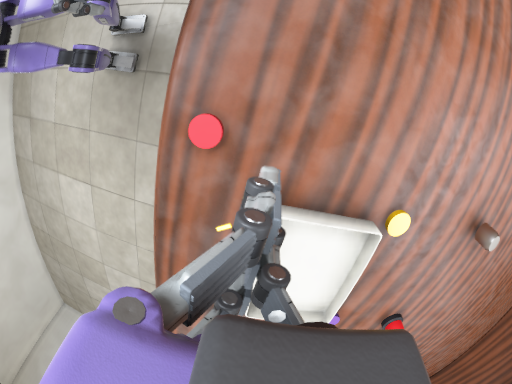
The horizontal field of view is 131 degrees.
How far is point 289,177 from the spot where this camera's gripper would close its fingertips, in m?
0.141

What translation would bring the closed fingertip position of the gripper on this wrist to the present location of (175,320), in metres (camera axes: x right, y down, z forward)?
(-0.023, 0.011, -0.104)

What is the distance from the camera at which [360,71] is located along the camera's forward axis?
218 mm

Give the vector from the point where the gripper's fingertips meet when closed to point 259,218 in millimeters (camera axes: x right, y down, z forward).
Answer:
(-1, -12, -67)

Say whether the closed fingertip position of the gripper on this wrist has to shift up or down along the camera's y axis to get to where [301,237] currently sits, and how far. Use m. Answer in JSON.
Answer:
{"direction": "down", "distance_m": 0.044}

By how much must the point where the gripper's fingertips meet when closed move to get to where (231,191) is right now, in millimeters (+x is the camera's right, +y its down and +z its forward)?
(-34, -23, 142)

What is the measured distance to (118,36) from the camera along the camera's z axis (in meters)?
0.796

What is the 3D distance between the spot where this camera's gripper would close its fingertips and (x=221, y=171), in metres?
0.147

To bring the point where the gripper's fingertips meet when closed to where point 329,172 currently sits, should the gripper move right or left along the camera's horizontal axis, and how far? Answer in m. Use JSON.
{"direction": "right", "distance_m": 0.092}

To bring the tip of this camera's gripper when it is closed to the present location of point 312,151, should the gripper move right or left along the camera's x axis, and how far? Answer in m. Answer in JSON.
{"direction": "right", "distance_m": 0.067}

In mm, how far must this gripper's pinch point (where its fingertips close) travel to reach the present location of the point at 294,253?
197

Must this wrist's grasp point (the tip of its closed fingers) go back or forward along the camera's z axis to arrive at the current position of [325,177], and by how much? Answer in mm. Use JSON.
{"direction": "forward", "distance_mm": 125}

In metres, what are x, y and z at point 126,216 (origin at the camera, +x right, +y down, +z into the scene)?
(-0.810, 0.153, 1.239)

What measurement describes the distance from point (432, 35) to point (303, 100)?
21.6 centimetres

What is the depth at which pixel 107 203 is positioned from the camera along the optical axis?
121.2 centimetres

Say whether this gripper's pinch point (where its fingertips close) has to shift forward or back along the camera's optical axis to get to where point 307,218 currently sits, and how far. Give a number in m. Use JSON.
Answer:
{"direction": "forward", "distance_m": 0.120}

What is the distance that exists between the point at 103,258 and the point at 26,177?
1026mm

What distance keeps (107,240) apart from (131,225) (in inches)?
12.71

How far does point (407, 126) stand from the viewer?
0.784 feet

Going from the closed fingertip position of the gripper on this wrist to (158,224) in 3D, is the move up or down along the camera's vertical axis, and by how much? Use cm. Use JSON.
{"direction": "down", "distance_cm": 2.9}
